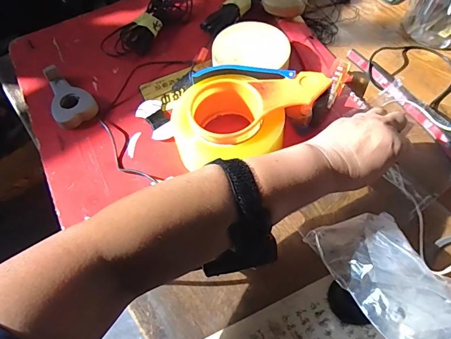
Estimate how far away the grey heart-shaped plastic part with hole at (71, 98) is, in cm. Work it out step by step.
Edge pixels: (43, 69), (92, 118)
True size ≈ 8.8 cm
Apparent size = √((92 - 43)² + (118 - 69)²) = 69 px
Focal length ≈ 370 px
Distance = focal length × true size / apparent size = 370 × 8.8 / 69 = 47.2 cm
